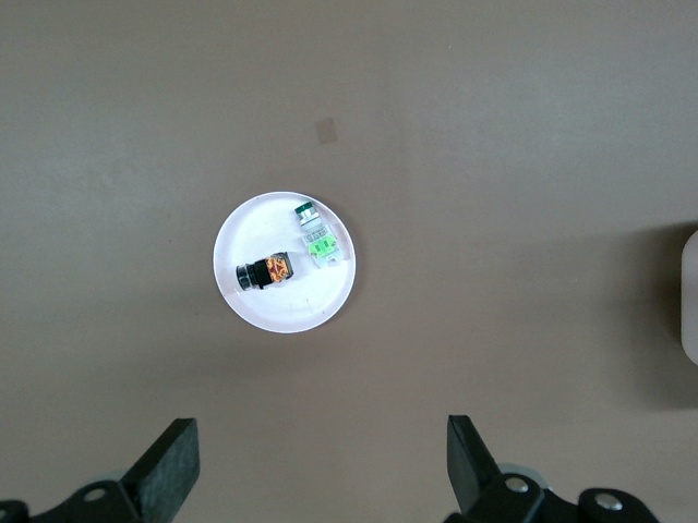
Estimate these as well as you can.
What's the distance to the spot at 268,271 from the camera position? Answer: Roughly 53.6cm
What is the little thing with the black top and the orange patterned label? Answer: It looks like a small dark bottle with a black cap, lying on its side.
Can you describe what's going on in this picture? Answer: A round white plate holding two small bottles sits on a plain brownish-grey surface, seen from above. Two dark gripper fingers reach in from the bottom edge, and part of a white object with rounded corners shows at the right edge. Nothing is being held at the moment.
Estimate the distance between the camera and pixel 161,242. Answer: Roughly 56.3cm
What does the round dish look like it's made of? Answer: It looks like smooth white plastic, though it could be another glossy material.
